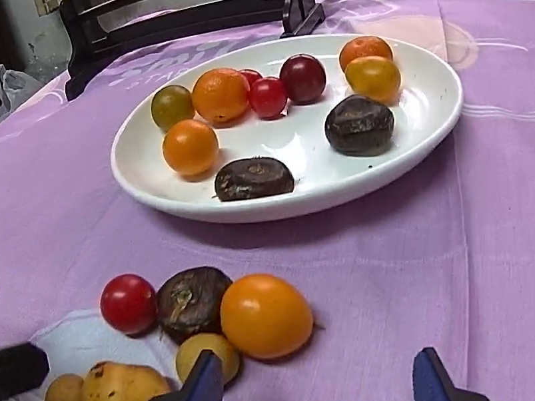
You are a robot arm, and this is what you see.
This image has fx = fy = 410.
- width (the dark fruit seen at (x=360, y=124)): 4 centimeters.
- the white plate seen at (x=320, y=192) ↔ the dark fruit seen at (x=360, y=124) distance: 8 centimeters.
- distant one of the dark fruit seen at (x=360, y=124), the red tomato seen at (x=127, y=301): The dark fruit.
